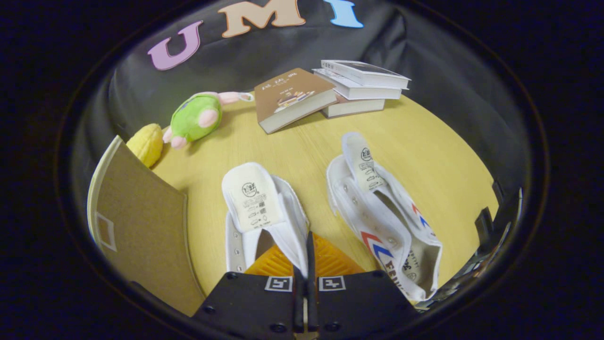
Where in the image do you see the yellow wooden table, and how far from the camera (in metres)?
(424, 141), 0.275 metres

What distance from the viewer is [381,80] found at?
0.283 meters

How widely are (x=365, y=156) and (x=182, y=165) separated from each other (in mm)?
367

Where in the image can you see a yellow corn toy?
(146,144)

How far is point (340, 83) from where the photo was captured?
12.07 inches

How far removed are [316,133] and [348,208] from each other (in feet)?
0.666

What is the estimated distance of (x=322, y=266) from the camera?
0.293 ft

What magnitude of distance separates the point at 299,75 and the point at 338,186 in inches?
15.65

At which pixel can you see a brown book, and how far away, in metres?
(292, 97), 0.289 metres

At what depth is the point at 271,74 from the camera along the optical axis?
0.575 m

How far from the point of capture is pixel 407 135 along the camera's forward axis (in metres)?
0.289

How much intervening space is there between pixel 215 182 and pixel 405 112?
0.521 meters

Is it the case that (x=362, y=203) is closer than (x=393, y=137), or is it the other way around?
(x=362, y=203)

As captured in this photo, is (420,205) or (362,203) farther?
(420,205)

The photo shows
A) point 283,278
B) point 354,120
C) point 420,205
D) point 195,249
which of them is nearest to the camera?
point 283,278

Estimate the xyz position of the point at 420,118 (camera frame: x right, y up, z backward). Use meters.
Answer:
(0.345, 0.196, -0.336)

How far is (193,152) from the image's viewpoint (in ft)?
0.977

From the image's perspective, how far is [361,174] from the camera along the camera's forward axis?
5.90 inches

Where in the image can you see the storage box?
[141, 226]

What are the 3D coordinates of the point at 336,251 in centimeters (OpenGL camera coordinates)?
(2.4, -6.9, -10.7)

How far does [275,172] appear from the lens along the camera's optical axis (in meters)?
0.250
